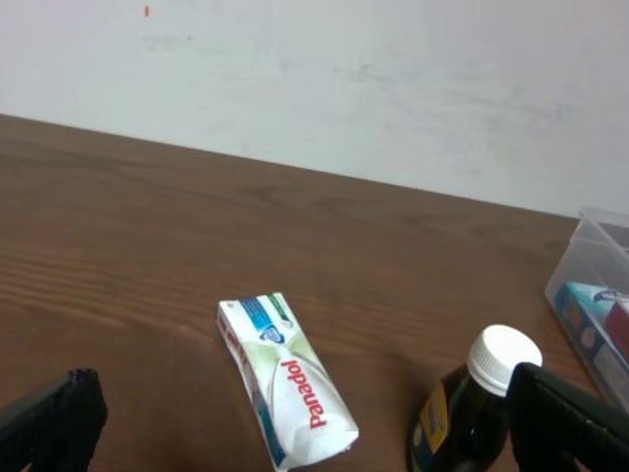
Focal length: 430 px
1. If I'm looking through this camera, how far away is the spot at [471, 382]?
8.6 in.
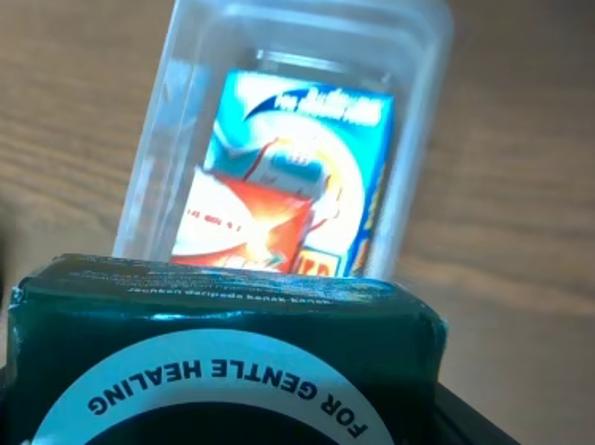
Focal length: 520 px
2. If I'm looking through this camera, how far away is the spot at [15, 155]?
14.4 in.
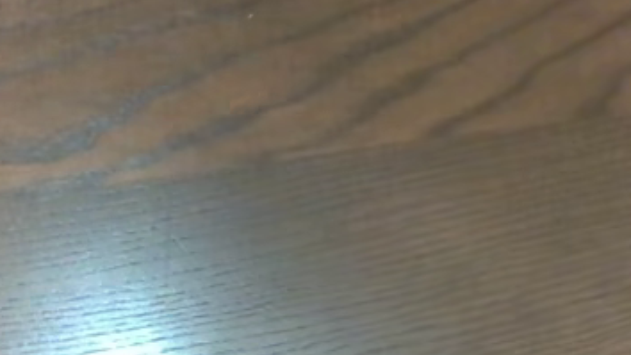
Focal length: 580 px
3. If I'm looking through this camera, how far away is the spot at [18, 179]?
9.5 in.
